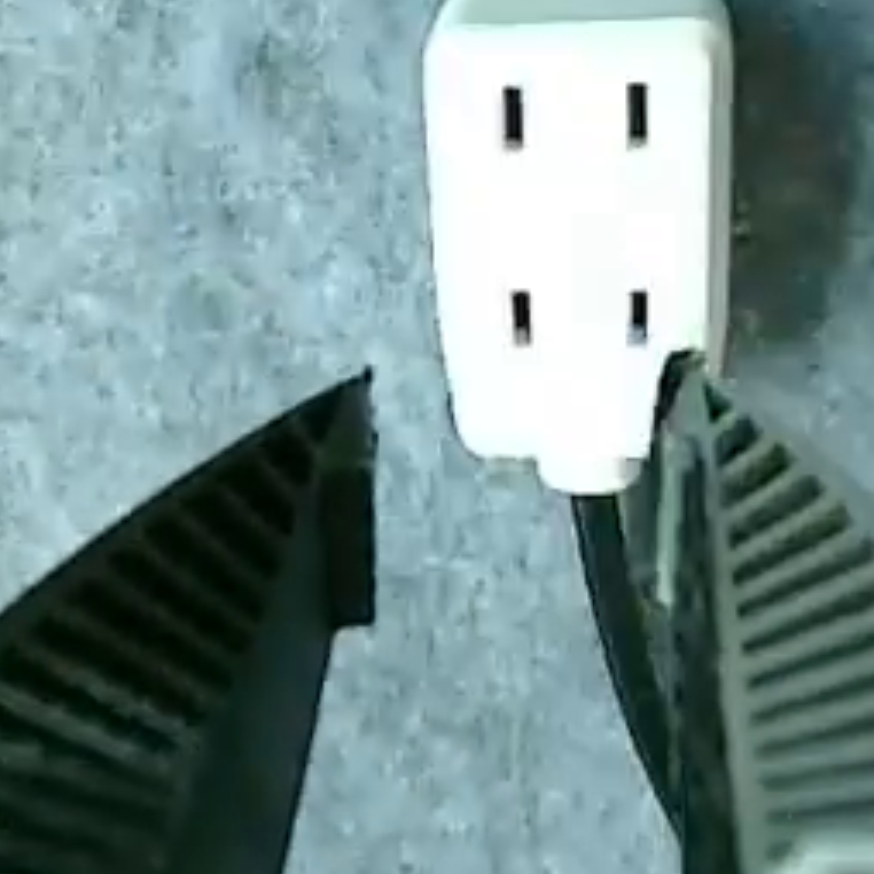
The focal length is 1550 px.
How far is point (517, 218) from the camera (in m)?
0.150
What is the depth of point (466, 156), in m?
0.149
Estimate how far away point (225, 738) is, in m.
0.094
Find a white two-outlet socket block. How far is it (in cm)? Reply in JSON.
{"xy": [572, 218], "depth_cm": 14.9}
